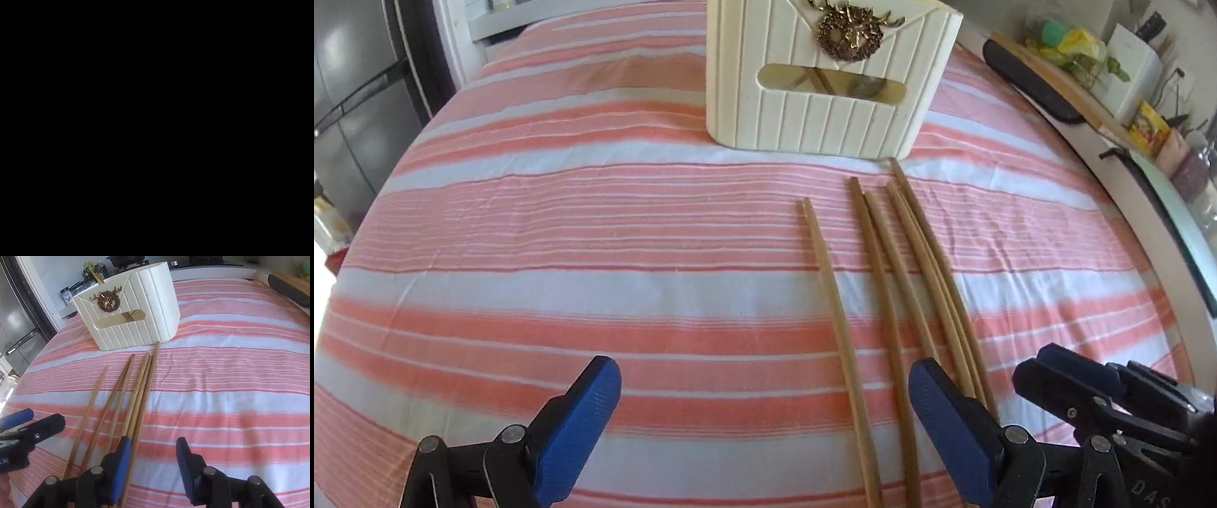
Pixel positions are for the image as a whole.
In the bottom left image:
Please report the distance between the lens and the surface at (261, 302).
[a] 15.1 cm [b] 56.6 cm [c] 109.7 cm [d] 29.2 cm
[d]
Check whether the distance from the camera to the cream utensil holder near (135, 306) exceeds 8.5 cm.
[a] No [b] Yes
[b]
The cream utensil holder near (135, 306) from the surface at (146, 306), distance in centimeters?
1.6 cm
camera to the surface at (103, 494) distance pls
[a] 5.8 cm [b] 9.2 cm
[a]
Let me check the distance from the surface at (95, 423) to the surface at (133, 442).
[a] 8.8 cm [b] 6.0 cm [c] 2.8 cm [d] 4.1 cm
[b]
Need to know how much deeper the surface at (146, 306) is than the surface at (133, 442).
[a] 1.3 cm [b] 6.1 cm [c] 3.6 cm [d] 2.2 cm
[b]
